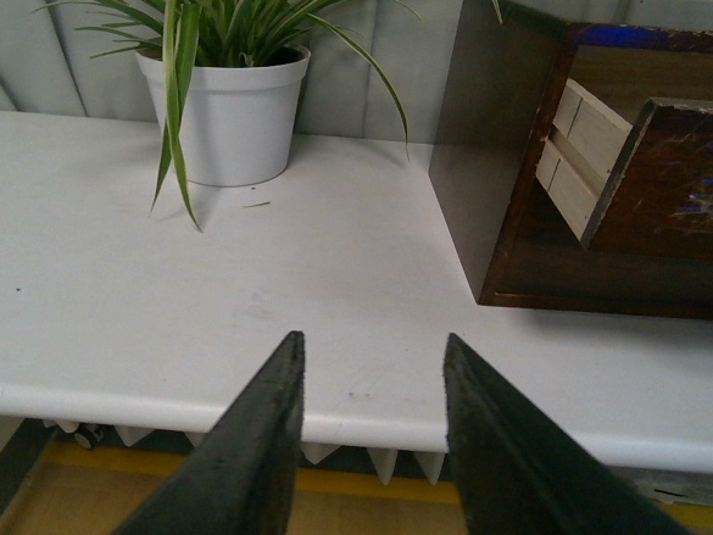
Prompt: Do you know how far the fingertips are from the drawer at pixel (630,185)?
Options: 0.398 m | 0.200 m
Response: 0.200 m

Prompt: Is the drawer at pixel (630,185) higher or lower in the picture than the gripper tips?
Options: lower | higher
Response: higher

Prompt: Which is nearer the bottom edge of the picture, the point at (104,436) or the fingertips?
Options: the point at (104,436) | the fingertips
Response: the point at (104,436)

